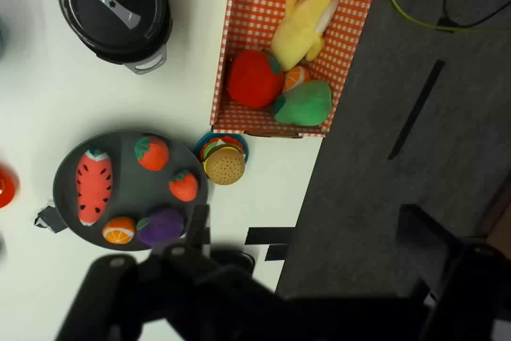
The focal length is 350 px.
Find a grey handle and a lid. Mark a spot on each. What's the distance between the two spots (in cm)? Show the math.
Grey handle: at (161, 53), depth ≈ 43.3 cm
Lid: at (117, 25), depth ≈ 39.4 cm
Difference in the image plane ≈ 4.6 cm
Depth difference = 43.3 - 39.4 = 3.9 cm
Total distance = √(difference in the image plane² + depth difference²) = √(4.6² + 3.9²) = 6.0 cm
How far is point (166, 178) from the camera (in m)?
0.605
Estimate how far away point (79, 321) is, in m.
0.085
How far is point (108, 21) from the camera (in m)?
0.390
